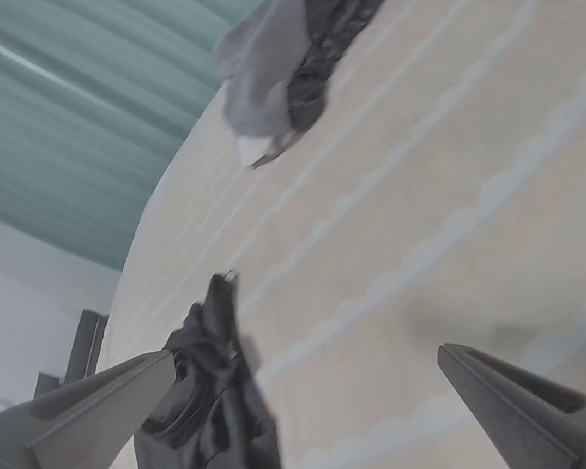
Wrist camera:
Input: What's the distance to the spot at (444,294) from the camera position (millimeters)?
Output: approx. 132 mm
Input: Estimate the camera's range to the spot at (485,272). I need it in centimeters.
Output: approx. 11.9 cm
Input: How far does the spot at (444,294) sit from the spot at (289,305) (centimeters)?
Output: approx. 12.6 cm
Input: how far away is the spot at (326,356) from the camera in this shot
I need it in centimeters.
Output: approx. 17.8 cm
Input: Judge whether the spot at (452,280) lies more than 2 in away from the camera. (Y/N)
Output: Y
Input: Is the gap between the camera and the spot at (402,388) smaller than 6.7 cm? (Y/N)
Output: N
